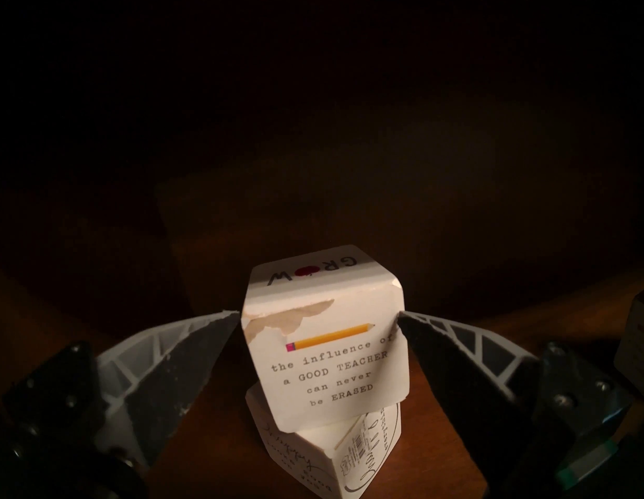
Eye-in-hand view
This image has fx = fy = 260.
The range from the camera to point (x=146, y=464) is 2 inches.
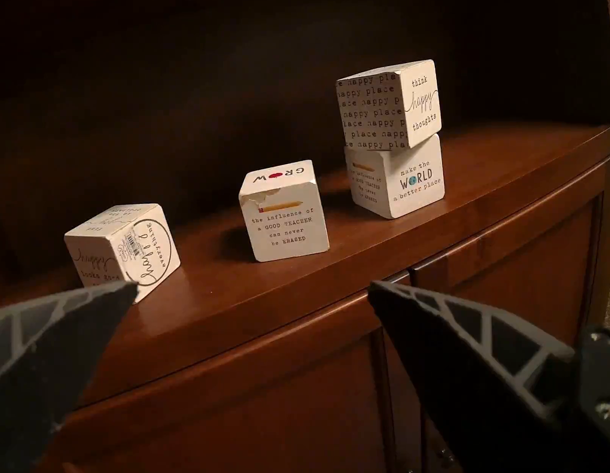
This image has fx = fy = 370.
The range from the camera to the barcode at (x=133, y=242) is 13 inches.
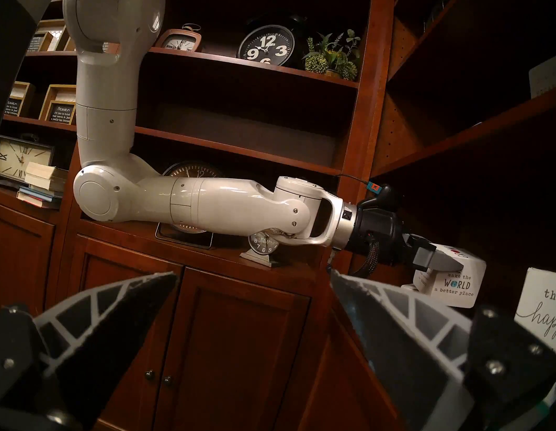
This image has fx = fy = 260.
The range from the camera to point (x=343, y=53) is 30 inches.
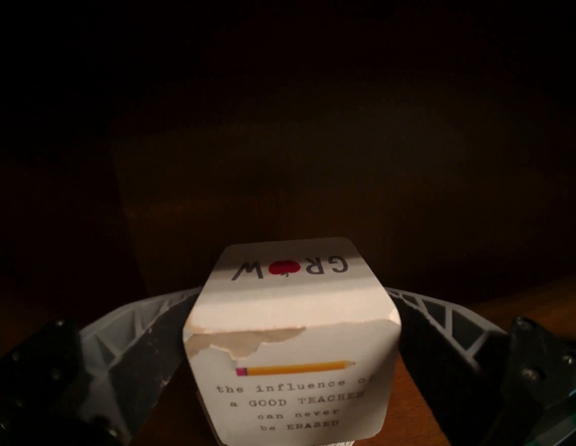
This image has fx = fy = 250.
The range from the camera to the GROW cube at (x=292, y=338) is 3 inches.
